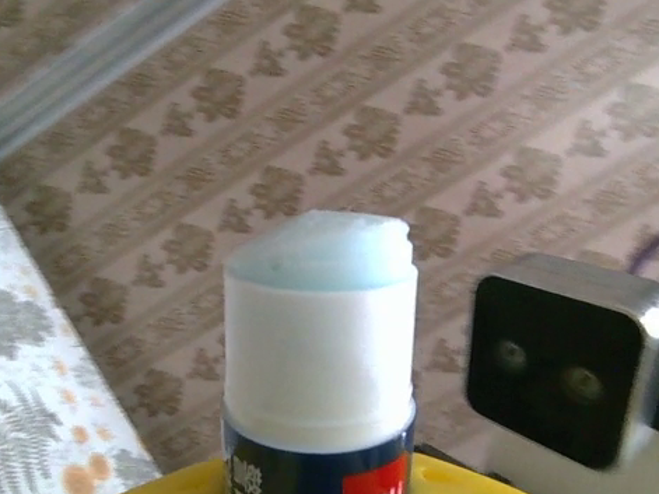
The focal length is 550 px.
(1) Work out which of pixel (251, 480) and pixel (578, 100) is closer to the camera.
Solution: Pixel (251, 480)
(2) Work out which of pixel (214, 178) and pixel (370, 342) is closer to the camera.
Solution: Pixel (370, 342)
(3) Work out which of pixel (31, 353) and pixel (357, 472) is closer to the camera.
Solution: Pixel (357, 472)
